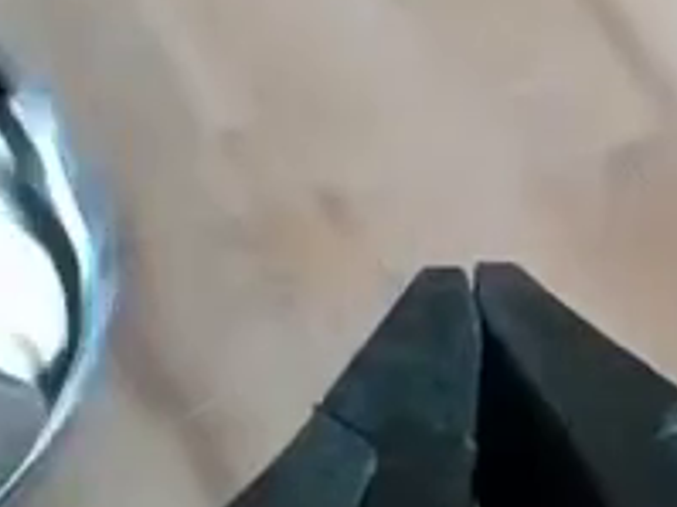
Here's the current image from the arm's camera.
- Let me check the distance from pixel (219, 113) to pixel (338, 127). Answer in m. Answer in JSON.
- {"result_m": 0.023}
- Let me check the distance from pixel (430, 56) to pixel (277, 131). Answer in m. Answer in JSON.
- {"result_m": 0.039}
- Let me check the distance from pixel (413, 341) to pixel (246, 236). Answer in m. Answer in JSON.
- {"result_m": 0.111}
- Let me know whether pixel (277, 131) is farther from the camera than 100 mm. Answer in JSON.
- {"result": true}
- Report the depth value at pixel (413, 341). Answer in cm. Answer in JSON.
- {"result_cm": 8.6}
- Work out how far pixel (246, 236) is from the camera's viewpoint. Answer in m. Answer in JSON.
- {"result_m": 0.195}
